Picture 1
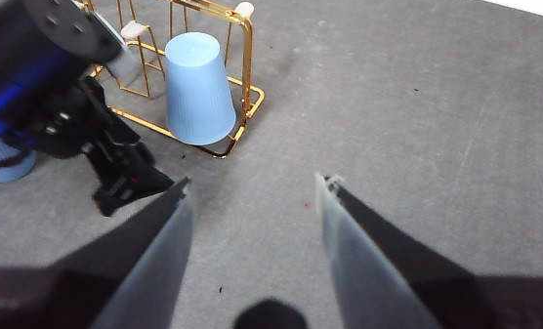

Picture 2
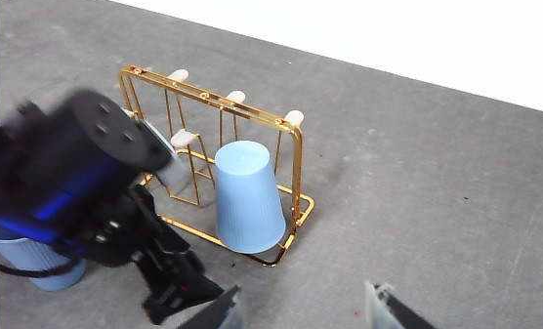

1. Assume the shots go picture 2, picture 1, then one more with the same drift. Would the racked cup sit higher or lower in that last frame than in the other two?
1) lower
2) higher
2
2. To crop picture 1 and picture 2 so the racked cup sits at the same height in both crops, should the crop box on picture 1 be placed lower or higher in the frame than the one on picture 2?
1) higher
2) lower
1
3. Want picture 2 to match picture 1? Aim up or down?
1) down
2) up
1
